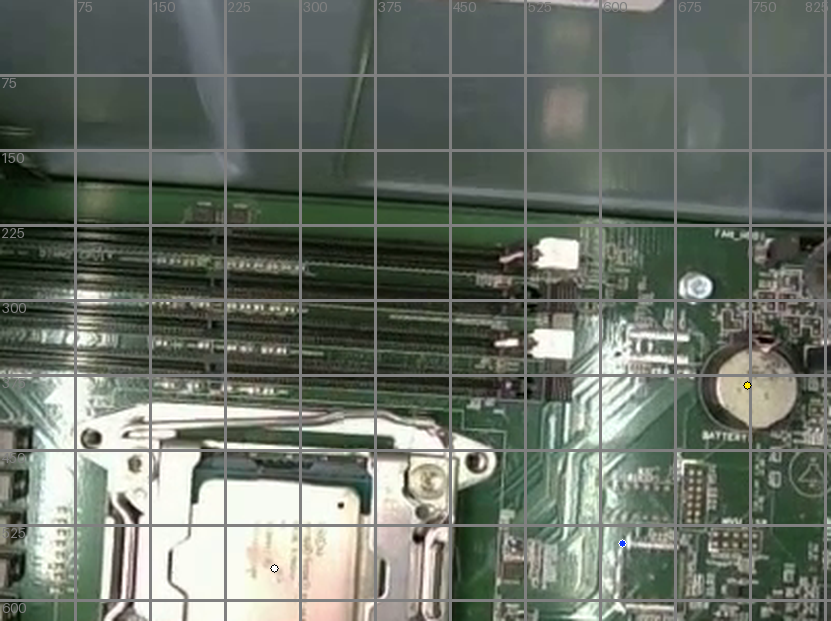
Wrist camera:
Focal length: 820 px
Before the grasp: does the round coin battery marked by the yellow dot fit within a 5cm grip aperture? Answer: Yes
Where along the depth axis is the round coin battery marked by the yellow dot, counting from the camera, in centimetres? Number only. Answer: 19.7
